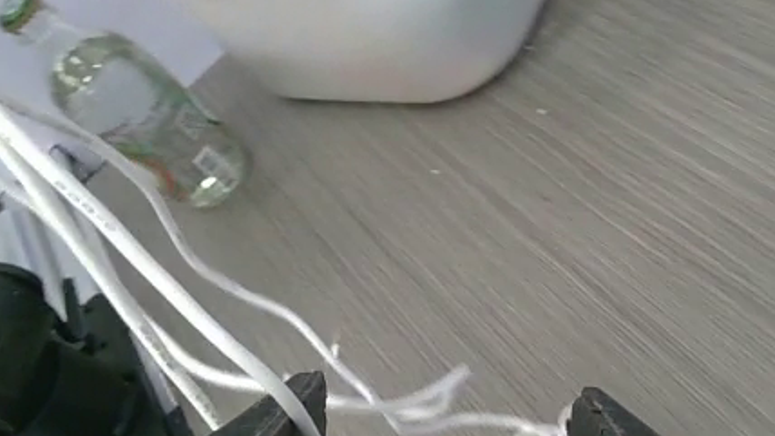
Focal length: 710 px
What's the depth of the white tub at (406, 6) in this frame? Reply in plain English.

It's about 368 mm away.

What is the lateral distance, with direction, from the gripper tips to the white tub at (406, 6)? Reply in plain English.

Roughly 26 mm left for the white tub at (406, 6).

